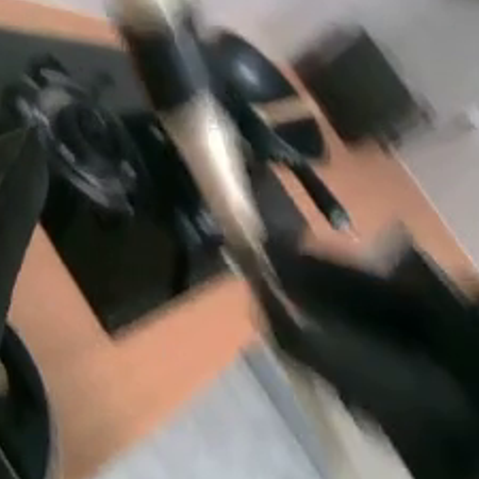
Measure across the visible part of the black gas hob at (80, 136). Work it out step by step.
True span ~ 38.0 cm
Edge pixels: (18, 33), (178, 297)
Span in the image = sqrt((178 - 18)**2 + (297 - 33)**2) = 309 px
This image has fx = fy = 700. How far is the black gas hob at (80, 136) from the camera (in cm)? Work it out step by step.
Distance from the camera = focal length * true span / span in the image = 700 * 38.0 / 309 = 86.1 cm
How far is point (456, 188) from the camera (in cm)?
207.7
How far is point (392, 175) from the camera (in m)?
1.959
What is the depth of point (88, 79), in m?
0.911
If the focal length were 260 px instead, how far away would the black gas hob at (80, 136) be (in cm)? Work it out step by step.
Distance from the camera = focal length * true span / span in the image = 260 * 38.0 / 309 = 32.0 cm
